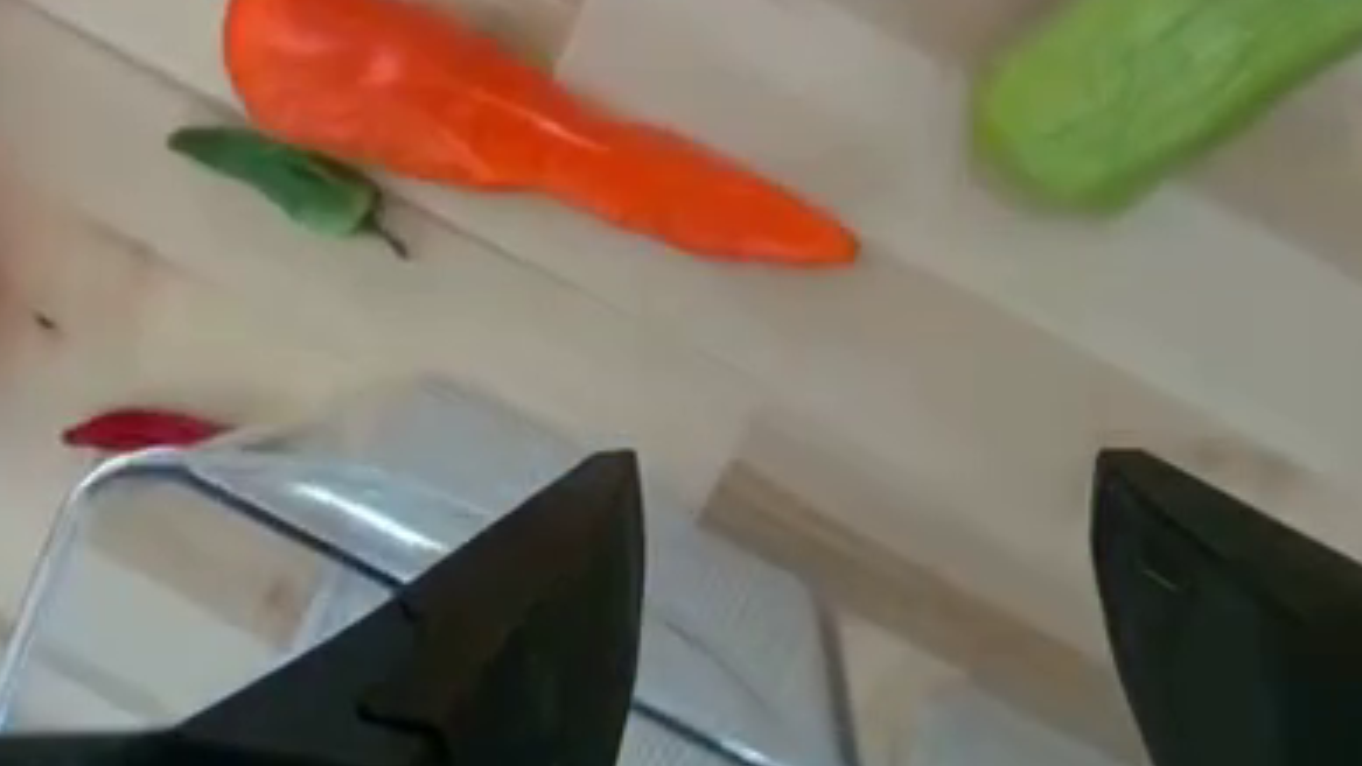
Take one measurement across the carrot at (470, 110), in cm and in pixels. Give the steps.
Real span ≈ 14.2 cm
Opposite edges: (226, 29), (857, 239)
Span in the image = √((857 - 226)² + (239 - 29)²) = 665 px
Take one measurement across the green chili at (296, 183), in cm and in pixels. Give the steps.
Real span ≈ 5.5 cm
Opposite edges: (175, 133), (379, 218)
Span in the image = √((379 - 175)² + (218 - 133)²) = 221 px
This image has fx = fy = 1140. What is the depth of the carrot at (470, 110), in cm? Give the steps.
Depth = focal length × real span / span in the image = 1140 × 14.2 / 665 = 24.3 cm
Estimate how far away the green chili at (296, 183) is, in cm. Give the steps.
Depth = focal length × real span / span in the image = 1140 × 5.5 / 221 = 28.4 cm
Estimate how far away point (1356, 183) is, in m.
0.250
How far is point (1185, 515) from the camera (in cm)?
8.9
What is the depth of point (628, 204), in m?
0.252
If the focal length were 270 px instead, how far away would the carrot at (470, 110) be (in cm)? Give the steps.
Depth = focal length × real span / span in the image = 270 × 14.2 / 665 = 5.8 cm
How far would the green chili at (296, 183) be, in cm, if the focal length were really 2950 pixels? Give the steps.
Depth = focal length × real span / span in the image = 2950 × 5.5 / 221 = 73.4 cm
